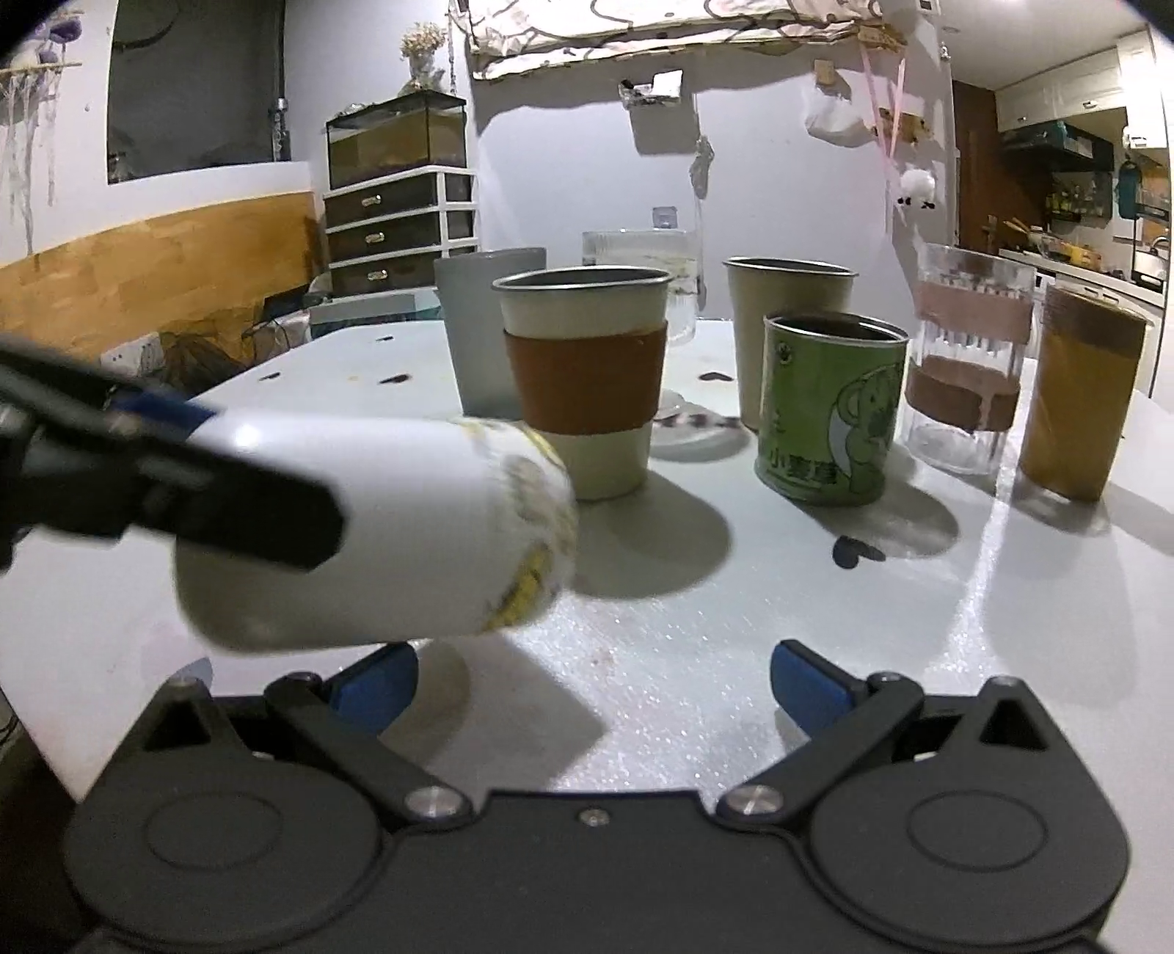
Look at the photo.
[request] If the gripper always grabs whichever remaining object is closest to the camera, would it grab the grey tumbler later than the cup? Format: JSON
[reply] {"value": "yes"}
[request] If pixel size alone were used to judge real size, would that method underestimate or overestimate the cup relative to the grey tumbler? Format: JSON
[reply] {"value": "overestimate"}
